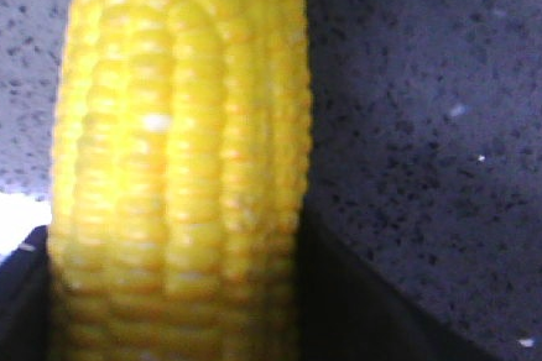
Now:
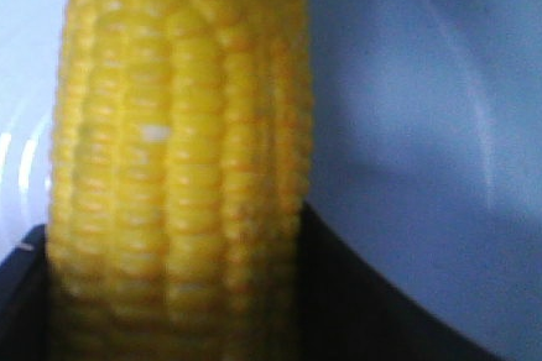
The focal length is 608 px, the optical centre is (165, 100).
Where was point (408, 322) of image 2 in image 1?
on the gripper
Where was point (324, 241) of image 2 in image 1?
on the gripper
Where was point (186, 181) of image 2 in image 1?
moved
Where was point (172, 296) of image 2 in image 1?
moved
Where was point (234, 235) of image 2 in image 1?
moved
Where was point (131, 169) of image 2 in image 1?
moved
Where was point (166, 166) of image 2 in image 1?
moved
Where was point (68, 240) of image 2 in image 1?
moved
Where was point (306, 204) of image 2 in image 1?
on the gripper
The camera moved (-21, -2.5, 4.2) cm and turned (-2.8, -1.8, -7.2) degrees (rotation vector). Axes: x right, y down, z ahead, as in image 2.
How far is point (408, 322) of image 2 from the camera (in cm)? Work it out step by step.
Match in image 1: it moves with the camera, so can't triangulate
Estimated depth ~ 7.8 cm
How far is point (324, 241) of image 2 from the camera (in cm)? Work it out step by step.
Match in image 1: it moves with the camera, so can't triangulate
Estimated depth ~ 10.1 cm
